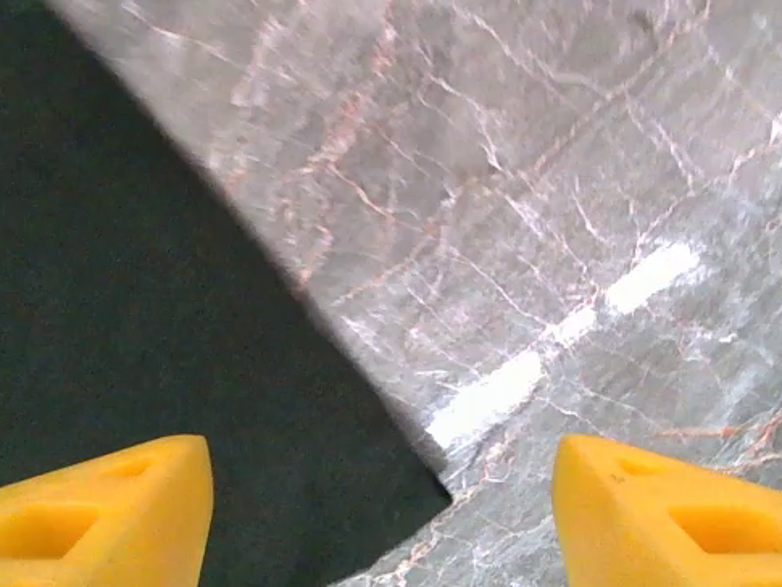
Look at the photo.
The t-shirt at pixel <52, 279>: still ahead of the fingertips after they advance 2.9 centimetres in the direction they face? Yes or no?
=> yes
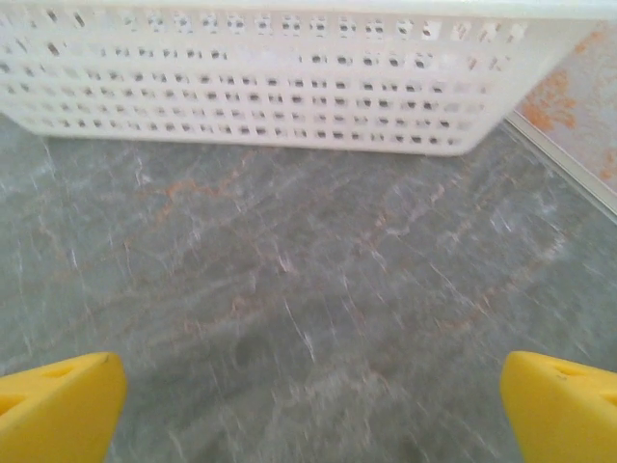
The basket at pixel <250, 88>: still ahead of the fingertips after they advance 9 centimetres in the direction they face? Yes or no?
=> yes
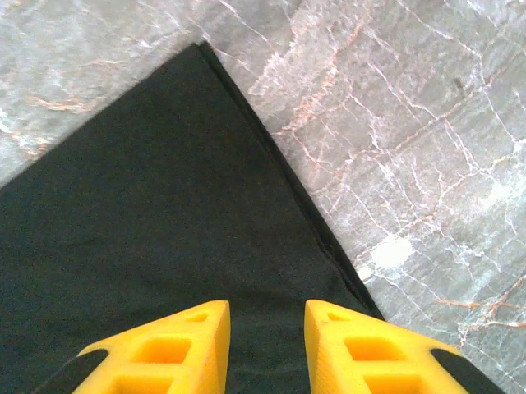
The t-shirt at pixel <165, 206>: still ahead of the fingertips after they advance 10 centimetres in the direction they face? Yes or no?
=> no
